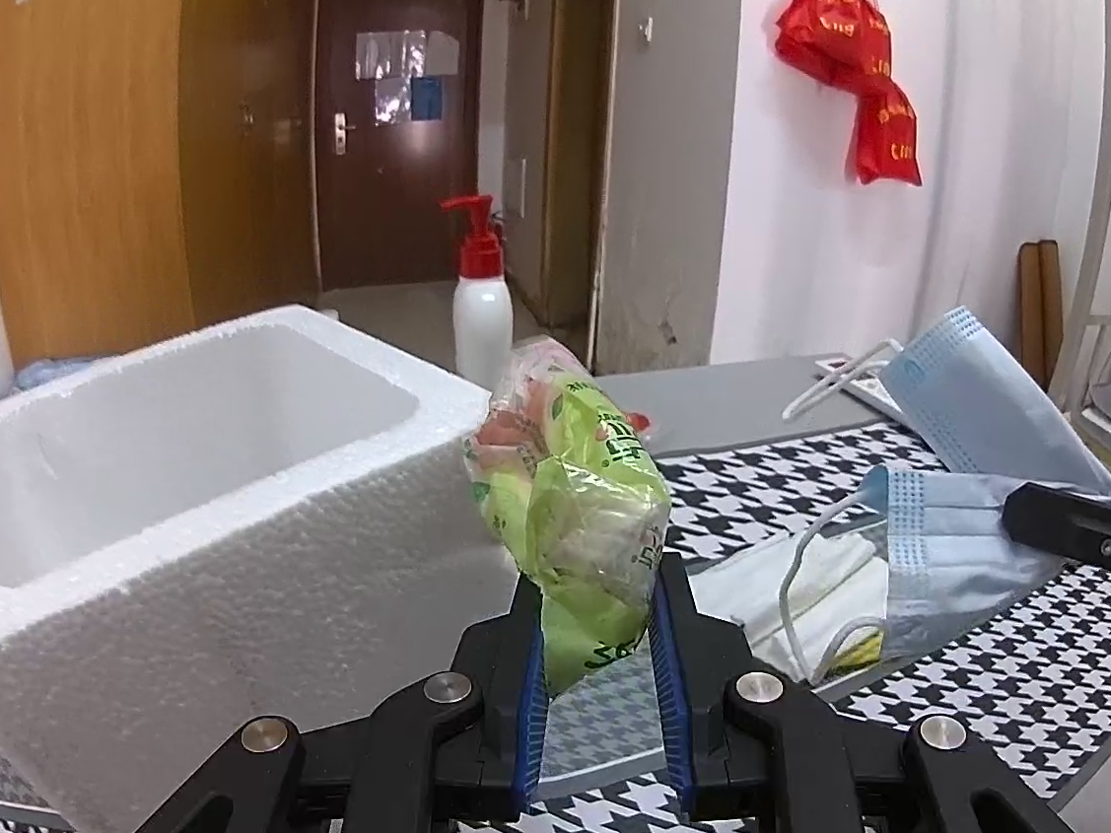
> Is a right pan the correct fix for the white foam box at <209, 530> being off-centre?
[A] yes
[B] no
[B] no
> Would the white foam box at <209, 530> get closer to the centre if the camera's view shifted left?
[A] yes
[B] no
[A] yes
